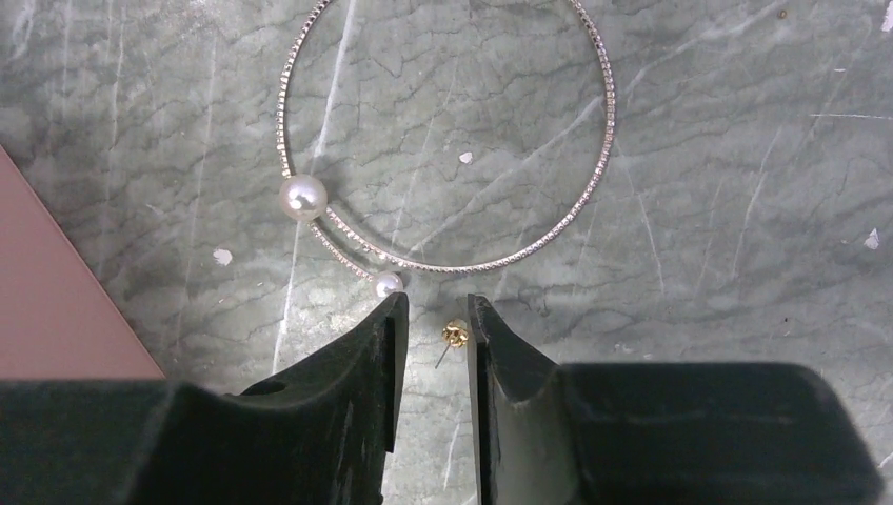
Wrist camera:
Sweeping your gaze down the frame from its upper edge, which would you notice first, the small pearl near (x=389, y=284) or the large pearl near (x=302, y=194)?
the large pearl
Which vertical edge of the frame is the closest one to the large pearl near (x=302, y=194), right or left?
left
